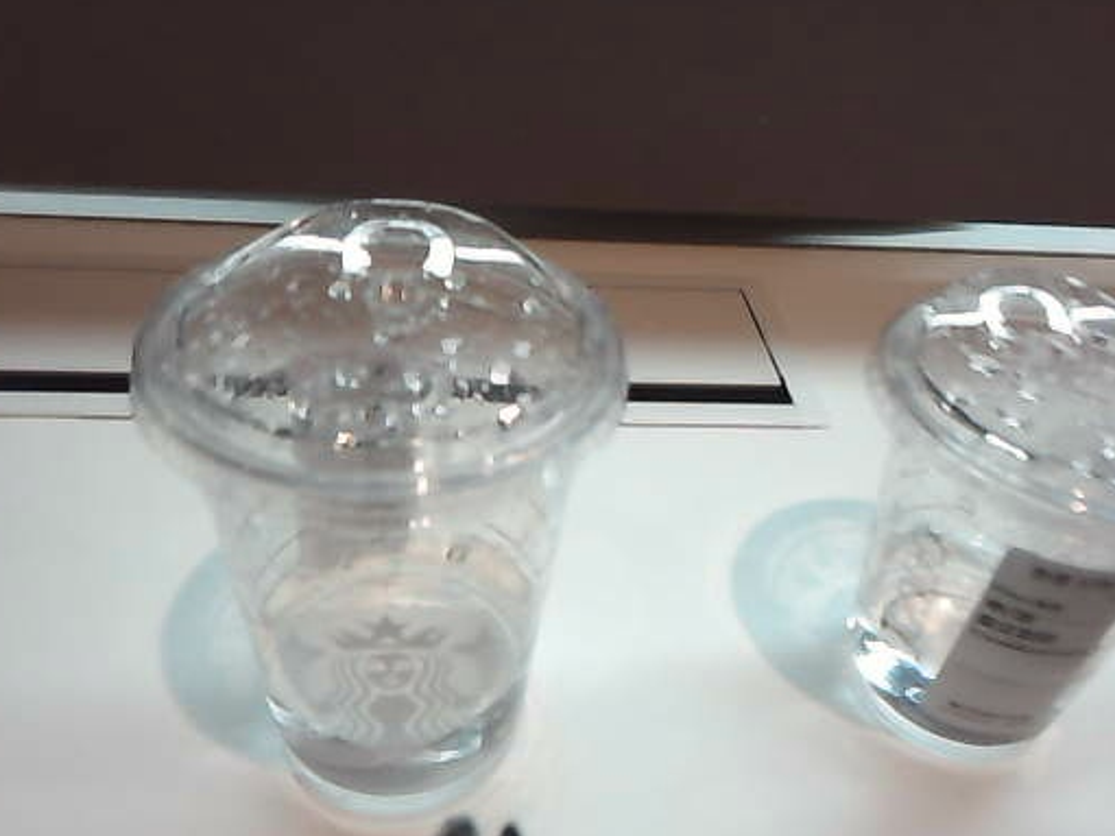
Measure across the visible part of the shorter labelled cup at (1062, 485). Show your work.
Physical size ≈ 12.5 cm
Edge pixels: (1029, 741), (1089, 287)
Size in the image = √((1089 - 1029)² + (741 - 287)²) = 458 px
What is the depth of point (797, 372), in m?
0.433
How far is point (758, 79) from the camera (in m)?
0.459
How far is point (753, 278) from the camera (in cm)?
49.7
